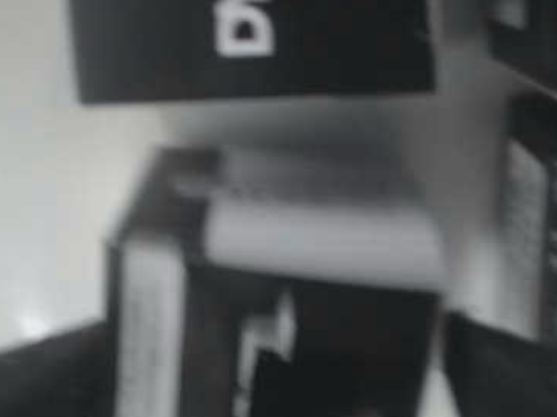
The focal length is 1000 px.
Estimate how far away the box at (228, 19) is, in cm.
12.7
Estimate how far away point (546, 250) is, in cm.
15.5
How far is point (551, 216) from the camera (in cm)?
15.3
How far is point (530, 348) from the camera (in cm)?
13.3
